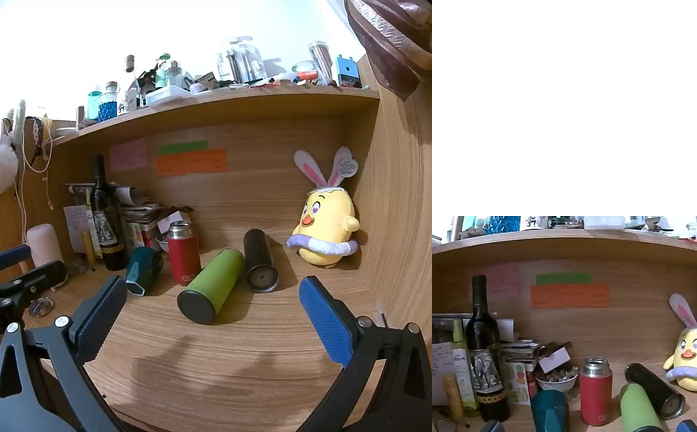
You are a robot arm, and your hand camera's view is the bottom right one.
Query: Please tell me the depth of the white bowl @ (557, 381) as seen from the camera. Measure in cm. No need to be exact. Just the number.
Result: 47
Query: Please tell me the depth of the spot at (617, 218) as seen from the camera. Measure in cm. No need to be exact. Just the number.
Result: 28
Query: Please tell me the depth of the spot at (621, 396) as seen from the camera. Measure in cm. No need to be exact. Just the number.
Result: 39
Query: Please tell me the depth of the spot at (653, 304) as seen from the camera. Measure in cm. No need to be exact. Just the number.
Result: 55
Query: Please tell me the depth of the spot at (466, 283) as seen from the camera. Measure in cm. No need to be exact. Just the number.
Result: 53
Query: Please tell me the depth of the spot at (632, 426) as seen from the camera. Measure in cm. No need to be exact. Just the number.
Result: 27
